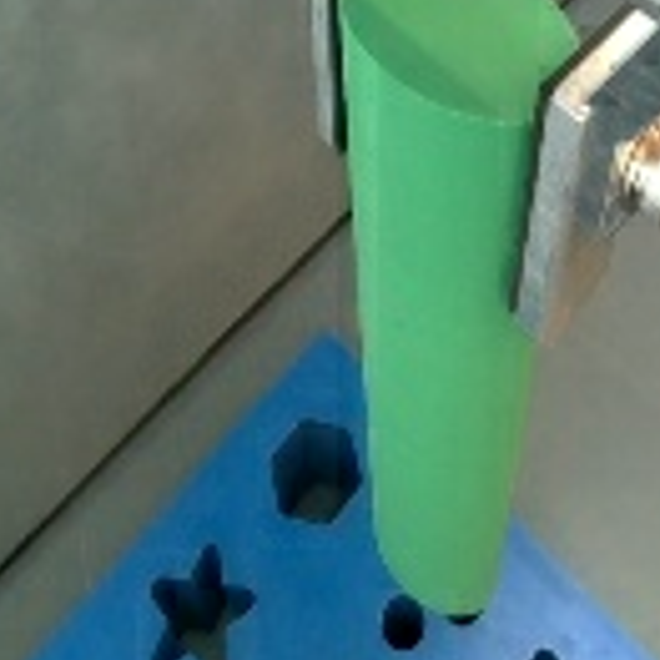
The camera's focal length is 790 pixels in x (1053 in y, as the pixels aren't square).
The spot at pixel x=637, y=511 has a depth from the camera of 39 cm.
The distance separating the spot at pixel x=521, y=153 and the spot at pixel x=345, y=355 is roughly 27 cm.
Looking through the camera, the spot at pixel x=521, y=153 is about 12 cm away.
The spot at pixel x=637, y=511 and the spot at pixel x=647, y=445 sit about 3 cm from each other.
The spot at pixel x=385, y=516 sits 22 cm from the camera.
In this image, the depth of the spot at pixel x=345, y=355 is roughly 39 cm.
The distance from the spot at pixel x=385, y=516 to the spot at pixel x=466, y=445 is 5 cm.
